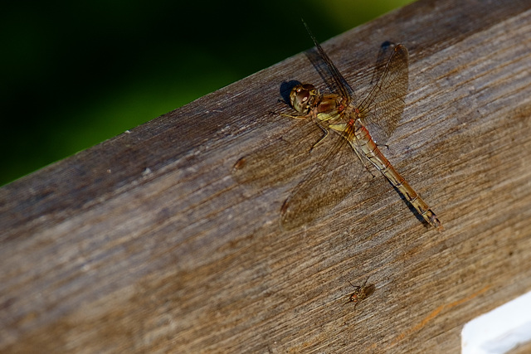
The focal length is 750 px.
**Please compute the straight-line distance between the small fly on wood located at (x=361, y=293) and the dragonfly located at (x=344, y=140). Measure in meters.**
0.033m

